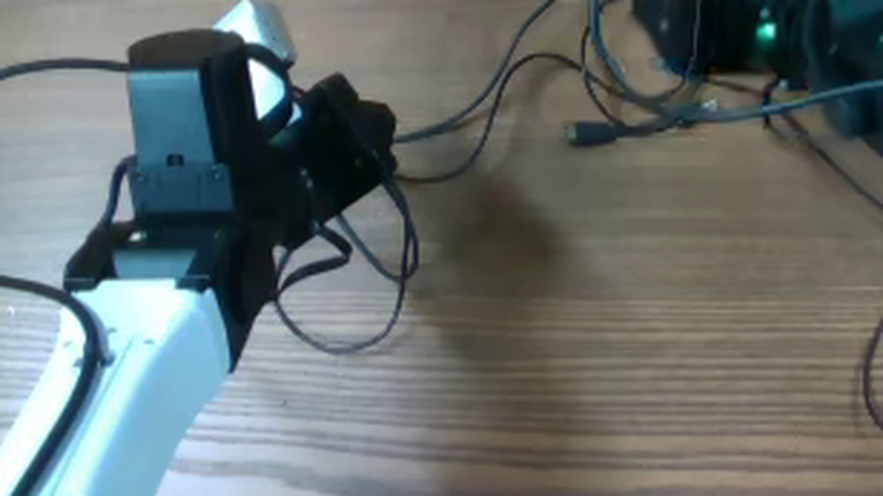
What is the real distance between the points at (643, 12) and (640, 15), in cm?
0.3
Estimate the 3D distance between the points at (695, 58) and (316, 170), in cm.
22.9
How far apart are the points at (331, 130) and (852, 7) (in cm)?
30.2
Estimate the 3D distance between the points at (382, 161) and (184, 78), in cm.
14.7
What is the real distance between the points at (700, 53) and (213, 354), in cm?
33.9
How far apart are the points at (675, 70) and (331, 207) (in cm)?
22.3
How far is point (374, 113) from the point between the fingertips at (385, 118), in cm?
1.9
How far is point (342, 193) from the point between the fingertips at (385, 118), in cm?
10.2
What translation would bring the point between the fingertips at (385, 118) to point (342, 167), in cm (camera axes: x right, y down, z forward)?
-0.7, 3.5, -9.6
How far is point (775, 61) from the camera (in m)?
0.764
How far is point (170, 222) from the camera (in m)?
0.653
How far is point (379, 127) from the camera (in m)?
0.837
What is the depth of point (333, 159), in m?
0.754
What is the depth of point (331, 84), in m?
0.746
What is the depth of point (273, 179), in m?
0.708
